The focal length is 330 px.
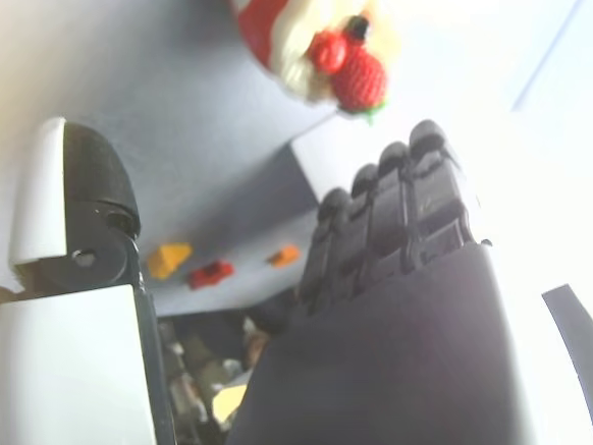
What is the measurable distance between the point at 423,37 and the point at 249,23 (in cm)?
14.3

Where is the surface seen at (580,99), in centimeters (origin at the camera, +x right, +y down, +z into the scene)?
(27.9, -12.2, 31.0)

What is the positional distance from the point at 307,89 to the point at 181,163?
0.12 m

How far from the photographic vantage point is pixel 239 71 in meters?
0.18

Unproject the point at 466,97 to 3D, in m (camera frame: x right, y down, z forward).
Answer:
(0.119, -0.088, 0.230)

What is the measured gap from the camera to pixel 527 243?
195 millimetres

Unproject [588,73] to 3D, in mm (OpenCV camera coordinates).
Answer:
(268, -138, 289)

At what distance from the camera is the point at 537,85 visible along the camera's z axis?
0.34 meters

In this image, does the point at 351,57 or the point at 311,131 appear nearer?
the point at 351,57

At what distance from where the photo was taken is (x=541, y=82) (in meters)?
0.34

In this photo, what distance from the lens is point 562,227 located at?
7.63 inches

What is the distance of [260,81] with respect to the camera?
19.4 centimetres

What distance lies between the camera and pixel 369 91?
130 mm

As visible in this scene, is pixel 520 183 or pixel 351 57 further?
pixel 520 183

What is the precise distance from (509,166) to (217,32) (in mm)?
189

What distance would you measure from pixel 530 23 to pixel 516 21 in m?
0.02

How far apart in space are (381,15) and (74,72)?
0.12m

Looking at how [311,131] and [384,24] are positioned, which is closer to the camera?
[384,24]

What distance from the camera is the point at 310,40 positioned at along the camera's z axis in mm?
120

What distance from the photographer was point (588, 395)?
0.44 meters

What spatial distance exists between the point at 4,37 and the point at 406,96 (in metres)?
0.21
